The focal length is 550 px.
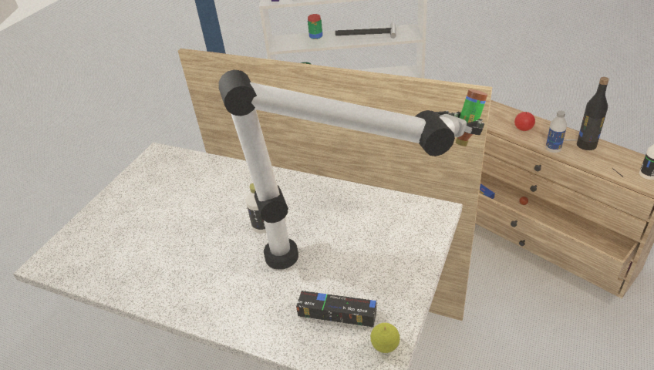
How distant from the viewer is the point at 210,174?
5.716 feet

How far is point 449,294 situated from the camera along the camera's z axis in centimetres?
221.4

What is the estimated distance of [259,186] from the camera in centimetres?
124.9

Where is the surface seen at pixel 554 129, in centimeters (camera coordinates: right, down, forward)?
(88.5, -21.5, 213.4)

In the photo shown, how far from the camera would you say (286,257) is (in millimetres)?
1393

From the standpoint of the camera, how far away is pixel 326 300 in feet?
4.183

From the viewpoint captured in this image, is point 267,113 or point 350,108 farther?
point 267,113

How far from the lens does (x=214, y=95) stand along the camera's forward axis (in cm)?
202.5

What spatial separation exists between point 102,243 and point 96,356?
1.001 metres

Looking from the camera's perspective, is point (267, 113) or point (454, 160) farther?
point (267, 113)

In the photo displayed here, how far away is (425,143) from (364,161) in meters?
0.846

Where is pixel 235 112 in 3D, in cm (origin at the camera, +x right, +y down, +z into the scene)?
(-18.3, -14.5, 109.9)

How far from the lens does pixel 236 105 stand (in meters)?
1.090

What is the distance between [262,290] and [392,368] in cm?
37.9

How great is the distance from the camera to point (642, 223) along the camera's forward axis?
2.040 m

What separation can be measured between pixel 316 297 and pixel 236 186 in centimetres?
54.1

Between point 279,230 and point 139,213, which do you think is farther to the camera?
point 139,213
